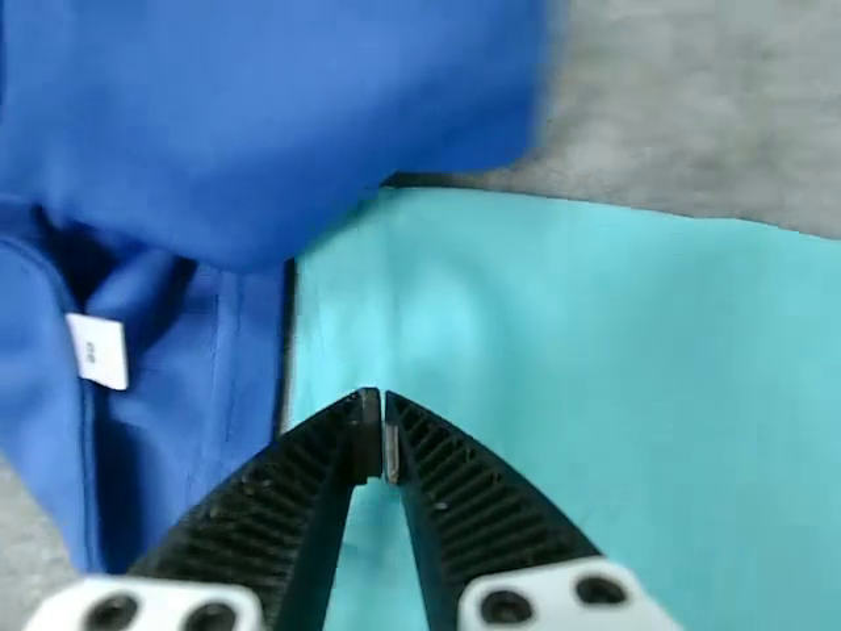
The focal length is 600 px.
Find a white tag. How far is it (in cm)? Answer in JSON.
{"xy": [96, 350], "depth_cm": 12.2}
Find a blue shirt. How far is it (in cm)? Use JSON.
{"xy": [264, 118], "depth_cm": 9.5}
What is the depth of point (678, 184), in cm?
14.9
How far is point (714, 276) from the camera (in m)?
0.143
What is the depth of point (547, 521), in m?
0.089
